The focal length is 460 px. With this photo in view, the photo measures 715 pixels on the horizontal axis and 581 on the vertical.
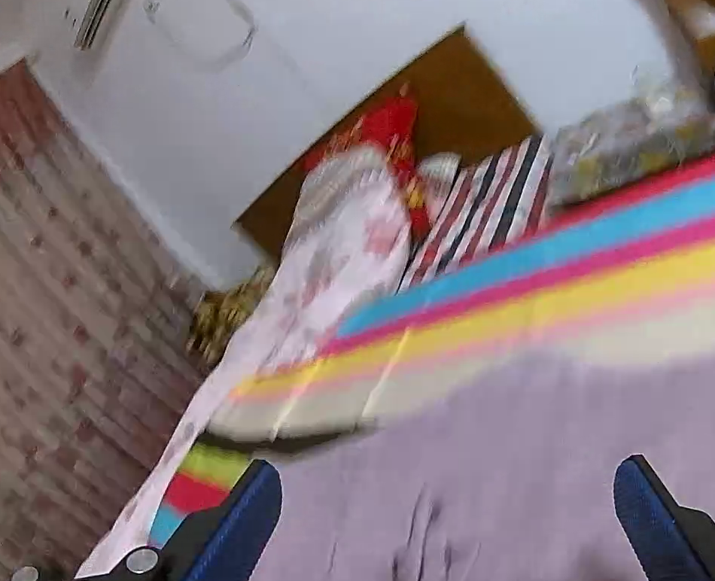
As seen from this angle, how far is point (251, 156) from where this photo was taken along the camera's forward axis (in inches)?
82.17

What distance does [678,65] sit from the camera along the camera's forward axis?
1.11 m

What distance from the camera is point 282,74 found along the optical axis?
5.819 ft

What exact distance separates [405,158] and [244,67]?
0.91 meters

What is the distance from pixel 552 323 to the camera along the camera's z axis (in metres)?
0.35

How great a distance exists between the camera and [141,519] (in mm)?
889

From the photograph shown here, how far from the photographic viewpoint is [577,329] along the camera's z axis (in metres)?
0.33

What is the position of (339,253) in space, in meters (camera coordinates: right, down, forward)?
(-0.055, -0.113, 1.425)

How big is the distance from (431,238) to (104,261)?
1.80 metres

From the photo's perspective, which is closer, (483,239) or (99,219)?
(483,239)

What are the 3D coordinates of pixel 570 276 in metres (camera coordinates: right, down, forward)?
(0.190, -0.015, 0.391)

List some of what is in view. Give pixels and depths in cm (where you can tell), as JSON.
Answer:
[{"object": "floral quilt", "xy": [340, 250], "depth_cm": 141.7}, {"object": "pants", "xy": [672, 485]}]

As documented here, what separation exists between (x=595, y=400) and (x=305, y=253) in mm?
1448

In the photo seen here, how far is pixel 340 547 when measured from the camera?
320 millimetres

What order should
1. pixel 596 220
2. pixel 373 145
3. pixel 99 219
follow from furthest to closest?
pixel 99 219 > pixel 373 145 > pixel 596 220

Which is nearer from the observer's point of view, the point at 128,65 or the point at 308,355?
the point at 308,355

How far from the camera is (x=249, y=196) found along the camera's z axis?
2.24 metres

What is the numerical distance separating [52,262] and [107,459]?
1.00 meters
